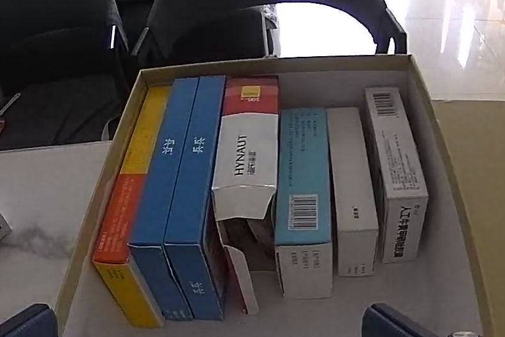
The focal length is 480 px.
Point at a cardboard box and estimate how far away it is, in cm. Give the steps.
Pixel: (349, 152)
Opposite edges: (332, 193), (373, 190)
Size in pixels = √((373 - 332)² + (193 - 190)²) = 41 px
True size ≈ 3.1 cm
Depth = focal length × true size / size in pixels = 480 × 3.1 / 41 = 36.3 cm
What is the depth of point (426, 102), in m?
0.33
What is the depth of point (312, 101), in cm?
41.1
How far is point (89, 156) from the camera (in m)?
0.52
